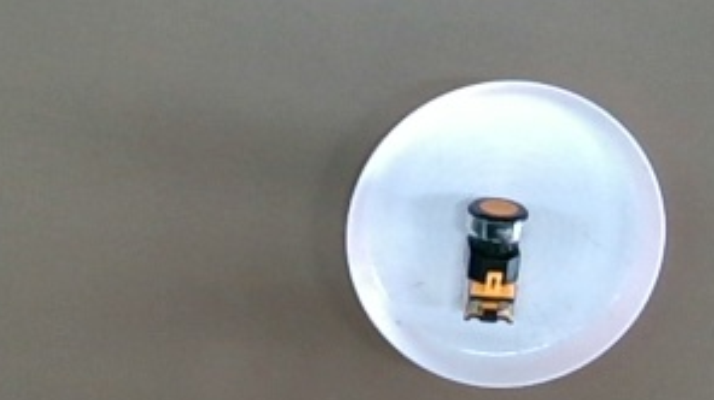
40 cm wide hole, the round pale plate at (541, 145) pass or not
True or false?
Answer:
true
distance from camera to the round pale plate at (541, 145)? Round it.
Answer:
54 cm
